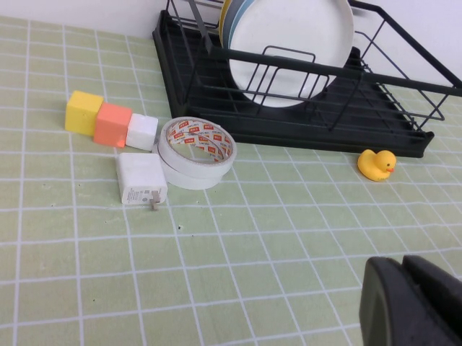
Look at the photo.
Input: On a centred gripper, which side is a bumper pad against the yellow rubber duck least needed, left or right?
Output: left
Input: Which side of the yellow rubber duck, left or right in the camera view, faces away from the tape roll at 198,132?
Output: right
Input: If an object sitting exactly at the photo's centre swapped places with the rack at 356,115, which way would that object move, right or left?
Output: right
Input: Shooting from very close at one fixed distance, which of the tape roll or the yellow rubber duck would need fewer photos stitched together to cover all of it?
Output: the yellow rubber duck
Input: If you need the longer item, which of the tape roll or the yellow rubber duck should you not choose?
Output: the yellow rubber duck
